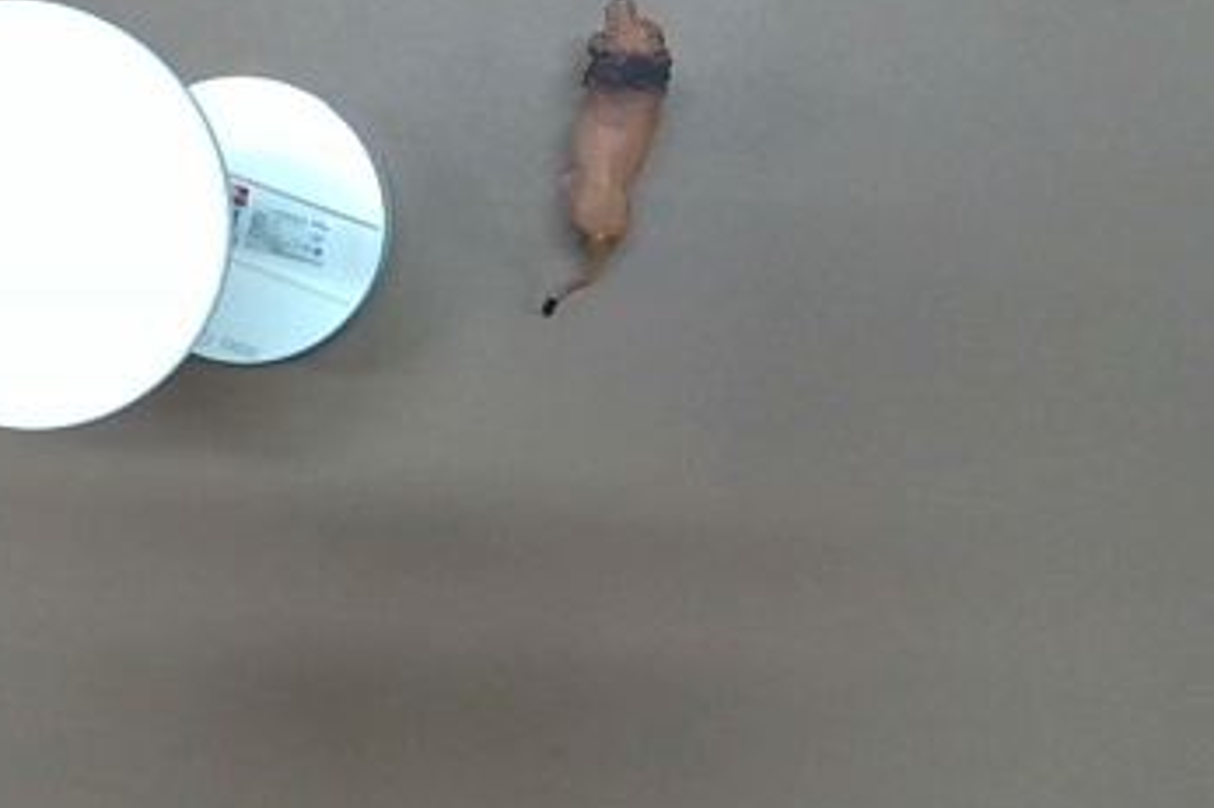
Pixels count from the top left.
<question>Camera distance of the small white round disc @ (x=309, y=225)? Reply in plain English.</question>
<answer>Seen from the camera, the small white round disc @ (x=309, y=225) lies at a depth of 0.563 m.</answer>
